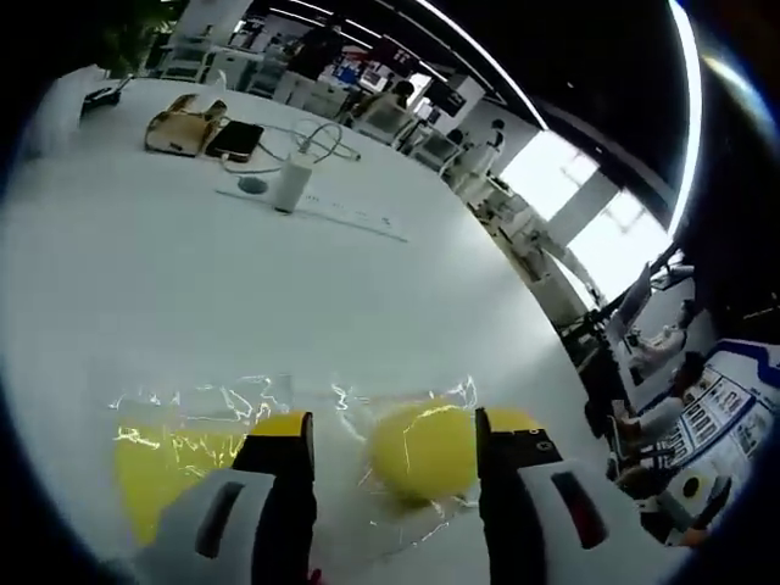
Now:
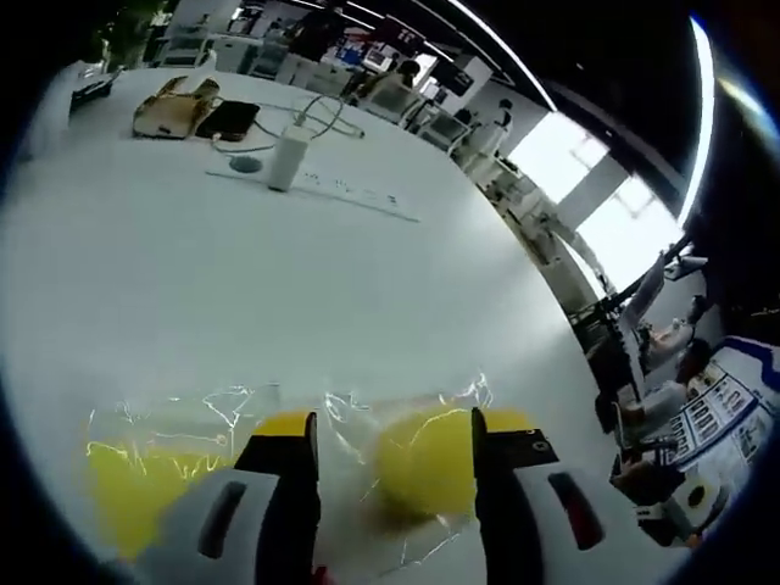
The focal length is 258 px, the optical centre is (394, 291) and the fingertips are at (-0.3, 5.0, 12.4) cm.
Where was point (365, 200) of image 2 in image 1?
[360, 222]
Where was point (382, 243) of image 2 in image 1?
[377, 261]
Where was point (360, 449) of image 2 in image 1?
[363, 435]
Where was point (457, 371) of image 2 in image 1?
[447, 371]
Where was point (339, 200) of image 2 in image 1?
[335, 221]
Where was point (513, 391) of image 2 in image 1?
[502, 397]
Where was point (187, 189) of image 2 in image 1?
[199, 206]
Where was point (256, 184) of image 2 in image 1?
[262, 204]
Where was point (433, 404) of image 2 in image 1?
[424, 399]
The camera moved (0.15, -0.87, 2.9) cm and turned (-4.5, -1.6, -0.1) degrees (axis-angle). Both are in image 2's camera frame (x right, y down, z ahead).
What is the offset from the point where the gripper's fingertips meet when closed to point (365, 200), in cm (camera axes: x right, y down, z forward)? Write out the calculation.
Match in image 1: (360, 222)
Lens distortion: small
Without the rotation = (360, 222) rotated by (4.5, 1.6, 0.1) degrees = (367, 200)
Shift in x = 367 - 365 = 2 px, too small to triangulate
Depth ≈ 32.6 cm
Right of the camera ≈ -4.0 cm
Down from the camera ≈ -12.1 cm
Offset = (right, down, depth) - fingertips = (-4.0, -12.1, 32.6) - (-0.3, 5.0, 12.4) = (-3.7, -17.1, 20.2) cm
Between the fingers? no
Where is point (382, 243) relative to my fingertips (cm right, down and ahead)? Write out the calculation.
Match in image 1: (377, 261)
Lens distortion: small
Without the rotation = (377, 261) rotated by (4.5, 1.6, 0.1) degrees = (384, 240)
Shift in y = 240 - 243 = -3 px, too small to triangulate
Depth ≈ 28.8 cm
Right of the camera ≈ -1.4 cm
Down from the camera ≈ -5.5 cm
Offset = (right, down, depth) - fingertips = (-1.4, -5.5, 28.8) - (-0.3, 5.0, 12.4) = (-1.1, -10.5, 16.4) cm
Between the fingers? no
